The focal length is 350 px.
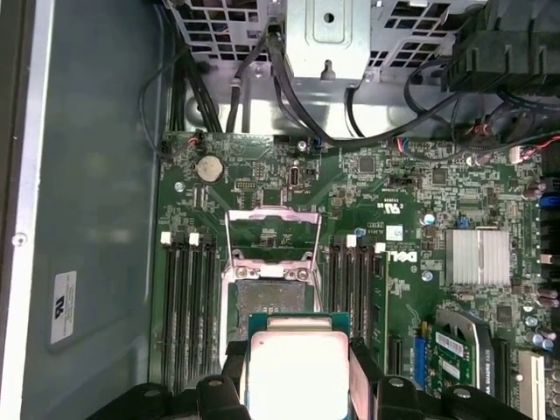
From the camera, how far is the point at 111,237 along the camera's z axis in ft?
0.657

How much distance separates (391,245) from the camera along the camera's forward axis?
0.887ft

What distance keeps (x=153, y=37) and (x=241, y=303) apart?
20.9 centimetres

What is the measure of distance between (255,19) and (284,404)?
227 millimetres

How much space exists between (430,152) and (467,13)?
0.098 m

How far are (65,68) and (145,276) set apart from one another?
15.5 centimetres

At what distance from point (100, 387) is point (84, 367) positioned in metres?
0.027

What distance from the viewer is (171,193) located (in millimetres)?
271

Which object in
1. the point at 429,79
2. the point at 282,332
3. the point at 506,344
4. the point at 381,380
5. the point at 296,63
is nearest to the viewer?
the point at 381,380

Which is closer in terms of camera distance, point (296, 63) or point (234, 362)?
point (234, 362)

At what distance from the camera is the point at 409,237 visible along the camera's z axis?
27.1 centimetres

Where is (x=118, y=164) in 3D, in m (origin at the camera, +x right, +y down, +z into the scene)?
(-0.095, -0.029, 0.205)

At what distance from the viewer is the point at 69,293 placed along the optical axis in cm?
16.0

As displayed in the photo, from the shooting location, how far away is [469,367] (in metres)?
0.199

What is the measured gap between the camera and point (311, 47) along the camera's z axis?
196mm

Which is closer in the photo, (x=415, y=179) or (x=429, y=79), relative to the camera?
(x=415, y=179)

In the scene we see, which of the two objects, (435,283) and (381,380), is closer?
(381,380)

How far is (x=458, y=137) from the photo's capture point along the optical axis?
0.892ft

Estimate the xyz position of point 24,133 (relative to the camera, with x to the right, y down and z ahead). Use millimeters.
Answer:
(-89, -28, 121)

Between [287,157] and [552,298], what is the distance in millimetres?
229

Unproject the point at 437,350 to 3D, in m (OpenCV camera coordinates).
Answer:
(0.109, 0.094, 0.236)

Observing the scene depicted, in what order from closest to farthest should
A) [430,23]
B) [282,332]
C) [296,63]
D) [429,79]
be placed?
[282,332] < [296,63] < [430,23] < [429,79]

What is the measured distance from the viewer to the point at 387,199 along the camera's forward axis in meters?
0.273
